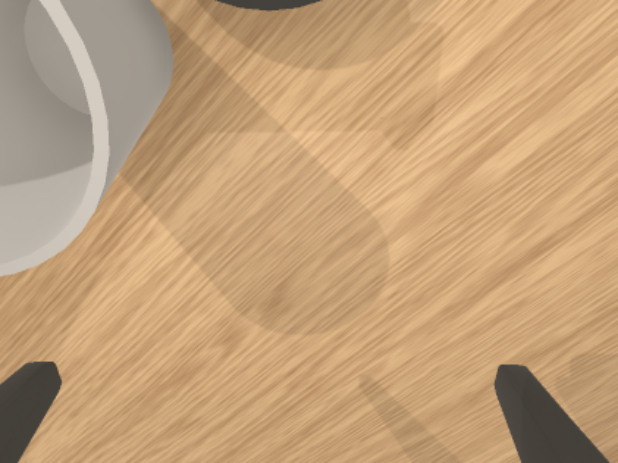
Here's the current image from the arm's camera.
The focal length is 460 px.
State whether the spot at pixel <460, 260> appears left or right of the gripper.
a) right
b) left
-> a)
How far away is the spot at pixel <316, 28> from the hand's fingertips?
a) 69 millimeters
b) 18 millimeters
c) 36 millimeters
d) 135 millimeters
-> d)
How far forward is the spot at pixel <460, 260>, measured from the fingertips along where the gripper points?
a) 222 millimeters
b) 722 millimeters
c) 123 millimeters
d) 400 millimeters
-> c)
